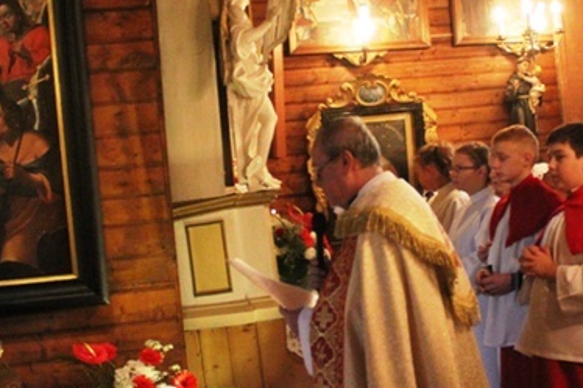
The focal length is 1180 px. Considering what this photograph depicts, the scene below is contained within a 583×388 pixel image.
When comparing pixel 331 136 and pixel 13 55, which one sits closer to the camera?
pixel 331 136

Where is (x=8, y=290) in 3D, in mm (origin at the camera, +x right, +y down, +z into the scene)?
(-1302, 444, 5545)

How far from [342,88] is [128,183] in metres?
6.22

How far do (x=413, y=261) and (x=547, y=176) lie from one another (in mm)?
2743

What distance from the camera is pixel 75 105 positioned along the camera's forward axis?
5609 mm

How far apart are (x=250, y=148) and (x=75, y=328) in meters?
1.43

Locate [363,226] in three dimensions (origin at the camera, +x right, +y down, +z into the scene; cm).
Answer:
(26, 12, 415)

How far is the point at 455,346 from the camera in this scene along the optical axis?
13.9ft

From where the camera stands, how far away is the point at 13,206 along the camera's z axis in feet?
18.3

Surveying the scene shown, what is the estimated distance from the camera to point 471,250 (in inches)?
266

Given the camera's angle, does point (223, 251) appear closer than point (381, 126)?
Yes

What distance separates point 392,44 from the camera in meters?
11.9

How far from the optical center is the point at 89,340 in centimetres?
568

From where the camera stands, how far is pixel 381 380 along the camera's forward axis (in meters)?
4.03

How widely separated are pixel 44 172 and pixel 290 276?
1.85 m

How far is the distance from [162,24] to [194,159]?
75 cm

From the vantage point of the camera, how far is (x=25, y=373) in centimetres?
562

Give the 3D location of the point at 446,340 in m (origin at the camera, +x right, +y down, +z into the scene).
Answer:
(0.55, 0.52, 4.15)

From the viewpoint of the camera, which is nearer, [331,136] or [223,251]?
[331,136]

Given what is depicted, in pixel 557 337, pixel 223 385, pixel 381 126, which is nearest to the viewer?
pixel 557 337

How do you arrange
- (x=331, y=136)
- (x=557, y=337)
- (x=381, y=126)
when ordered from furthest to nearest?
1. (x=381, y=126)
2. (x=557, y=337)
3. (x=331, y=136)

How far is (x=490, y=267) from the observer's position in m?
6.08

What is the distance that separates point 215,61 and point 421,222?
2505 mm
